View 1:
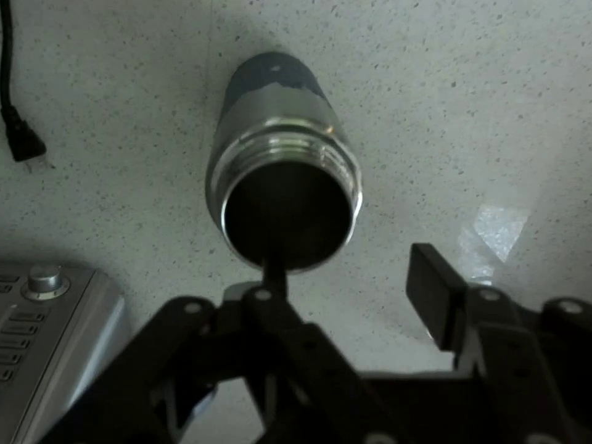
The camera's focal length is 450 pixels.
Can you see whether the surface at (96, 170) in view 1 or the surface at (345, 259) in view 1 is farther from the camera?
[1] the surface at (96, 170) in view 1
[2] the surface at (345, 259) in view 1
[2]
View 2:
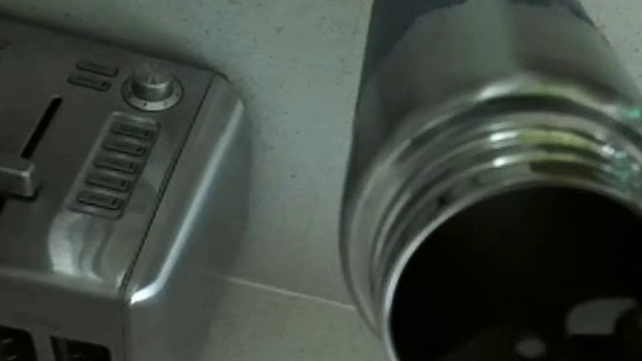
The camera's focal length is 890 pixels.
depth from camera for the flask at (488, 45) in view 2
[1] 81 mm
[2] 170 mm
[2]
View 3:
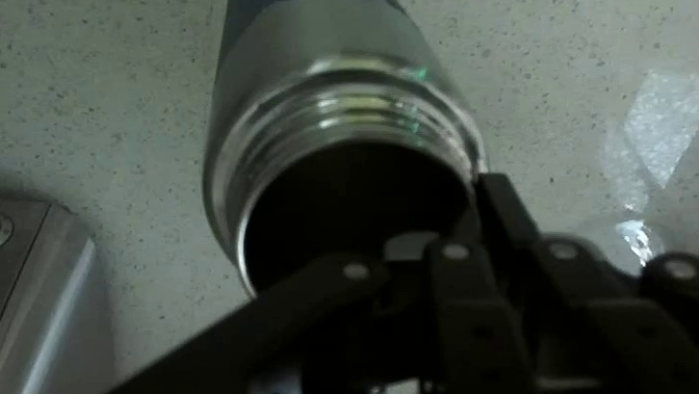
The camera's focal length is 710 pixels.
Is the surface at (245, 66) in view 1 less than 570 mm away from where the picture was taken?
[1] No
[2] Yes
[2]
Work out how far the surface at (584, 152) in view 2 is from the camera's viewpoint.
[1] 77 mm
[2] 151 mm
[2]
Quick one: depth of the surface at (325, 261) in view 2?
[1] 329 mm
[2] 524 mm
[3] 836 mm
[3]
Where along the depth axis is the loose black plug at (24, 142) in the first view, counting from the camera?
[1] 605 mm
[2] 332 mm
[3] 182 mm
[2]
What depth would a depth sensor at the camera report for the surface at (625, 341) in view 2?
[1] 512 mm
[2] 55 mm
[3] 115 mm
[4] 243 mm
[3]
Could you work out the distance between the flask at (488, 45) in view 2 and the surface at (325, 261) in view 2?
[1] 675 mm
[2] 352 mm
[1]
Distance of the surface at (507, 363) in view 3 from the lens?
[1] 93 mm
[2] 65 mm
[1]
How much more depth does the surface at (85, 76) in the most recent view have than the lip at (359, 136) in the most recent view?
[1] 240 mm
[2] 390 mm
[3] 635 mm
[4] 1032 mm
[1]
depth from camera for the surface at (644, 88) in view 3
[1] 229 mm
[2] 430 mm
[2]
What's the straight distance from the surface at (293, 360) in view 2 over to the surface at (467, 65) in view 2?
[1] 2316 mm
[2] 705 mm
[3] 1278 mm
[2]
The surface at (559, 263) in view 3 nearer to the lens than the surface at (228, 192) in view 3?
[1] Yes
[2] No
[1]
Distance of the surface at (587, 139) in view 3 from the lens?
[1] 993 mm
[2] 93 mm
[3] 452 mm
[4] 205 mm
[3]
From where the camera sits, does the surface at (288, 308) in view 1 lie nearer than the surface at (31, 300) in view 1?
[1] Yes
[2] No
[1]
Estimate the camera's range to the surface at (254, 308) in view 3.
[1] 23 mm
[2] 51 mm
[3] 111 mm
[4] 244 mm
[3]
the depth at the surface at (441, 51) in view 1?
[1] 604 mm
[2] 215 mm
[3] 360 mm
[3]
